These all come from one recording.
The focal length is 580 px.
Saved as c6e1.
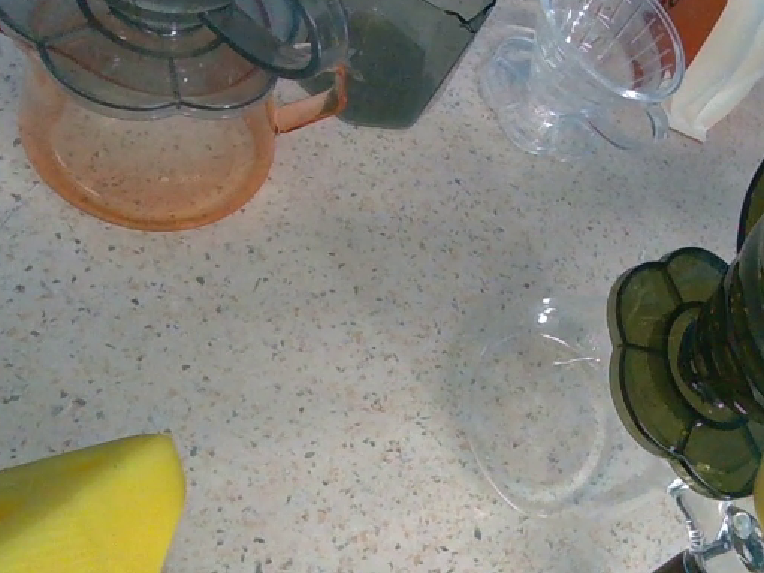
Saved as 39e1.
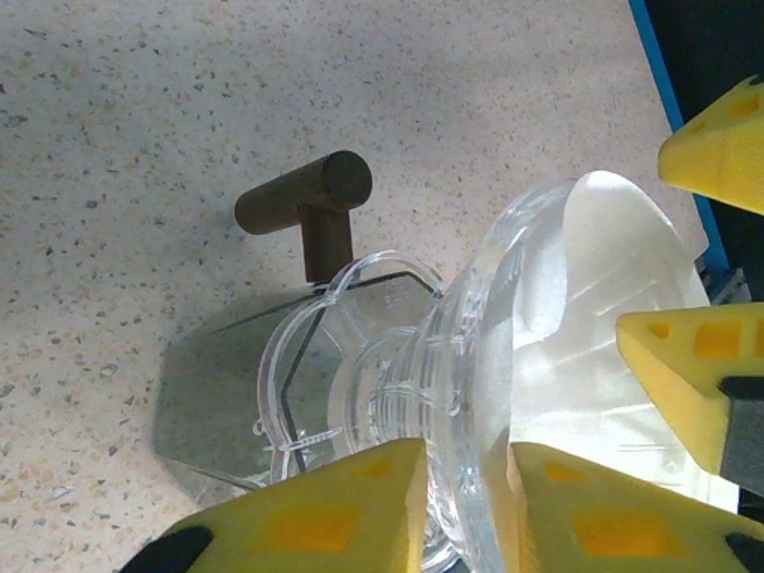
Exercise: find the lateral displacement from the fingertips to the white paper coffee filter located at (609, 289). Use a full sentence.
Measured left/right from the fingertips, the white paper coffee filter located at (609, 289) sits 4.0 cm right.
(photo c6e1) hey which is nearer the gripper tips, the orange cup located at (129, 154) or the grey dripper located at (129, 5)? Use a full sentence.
Out of the orange cup located at (129, 154) and the grey dripper located at (129, 5), the TCP is closer to the grey dripper.
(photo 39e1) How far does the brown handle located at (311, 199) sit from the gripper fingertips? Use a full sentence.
Measured from the fingertips, the brown handle located at (311, 199) is 12.5 cm away.
